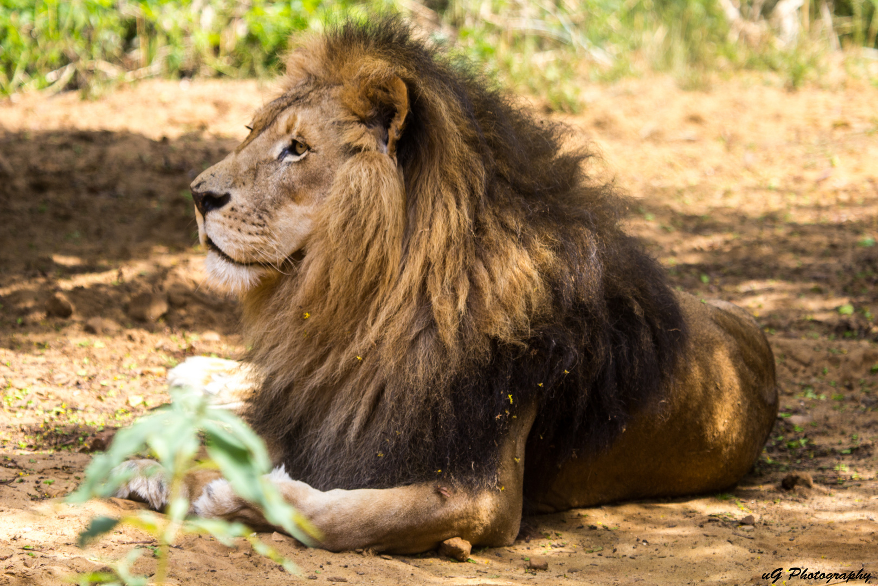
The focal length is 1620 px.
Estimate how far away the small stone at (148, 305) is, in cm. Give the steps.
Endpoints: (128, 307), (168, 307)
Physical span ≈ 23.7 cm
Apparent span = 168 - 128 = 40 px
Depth = focal length * physical span / apparent span = 1620 * 23.7 / 40 = 959.9 cm
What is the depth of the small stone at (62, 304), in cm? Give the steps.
Endpoints: (45, 305), (74, 305)
Physical span ≈ 16.6 cm
Apparent span = 74 - 45 = 29 px
Depth = focal length * physical span / apparent span = 1620 * 16.6 / 29 = 927.3 cm
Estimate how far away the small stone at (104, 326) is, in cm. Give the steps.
Endpoints: (85, 323), (119, 330)
Physical span ≈ 19.6 cm
Apparent span = sqrt((119 - 85)^2 + (330 - 323)^2) = 35 px
Depth = focal length * physical span / apparent span = 1620 * 19.6 / 35 = 907.2 cm
